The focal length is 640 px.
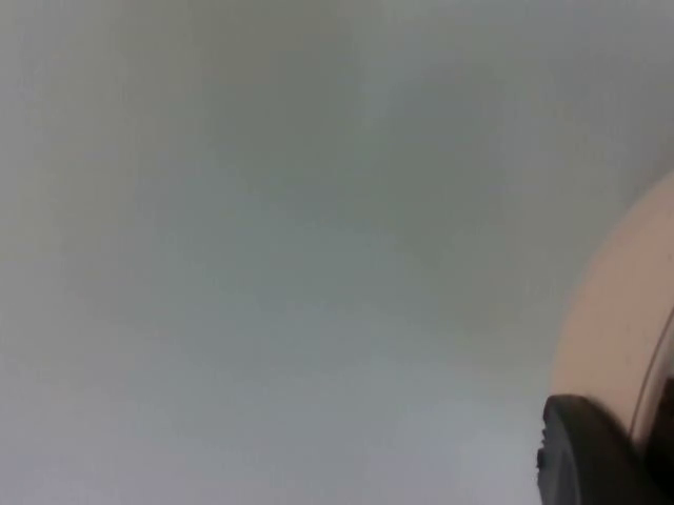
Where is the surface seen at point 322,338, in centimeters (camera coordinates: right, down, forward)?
(-0.7, 2.9, 25.5)

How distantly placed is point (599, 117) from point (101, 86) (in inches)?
7.47

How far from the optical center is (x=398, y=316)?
253mm

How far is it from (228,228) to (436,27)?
0.110 m

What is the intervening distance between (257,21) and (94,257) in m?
0.111

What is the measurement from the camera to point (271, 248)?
9.95 inches

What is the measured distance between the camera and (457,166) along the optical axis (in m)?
0.246

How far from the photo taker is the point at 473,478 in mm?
257

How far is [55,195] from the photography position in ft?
0.833

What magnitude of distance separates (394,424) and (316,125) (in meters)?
0.121

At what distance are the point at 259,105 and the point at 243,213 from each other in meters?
0.042

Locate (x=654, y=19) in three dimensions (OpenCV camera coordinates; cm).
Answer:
(11.6, -9.1, 24.2)

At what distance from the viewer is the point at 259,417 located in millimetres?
258

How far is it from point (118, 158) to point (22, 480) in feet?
0.444

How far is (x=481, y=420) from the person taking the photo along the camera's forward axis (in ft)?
0.837

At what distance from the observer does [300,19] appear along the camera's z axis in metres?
0.246

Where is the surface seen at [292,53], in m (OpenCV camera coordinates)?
(-0.019, -0.080, 0.247)

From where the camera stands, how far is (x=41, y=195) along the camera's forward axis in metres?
0.254
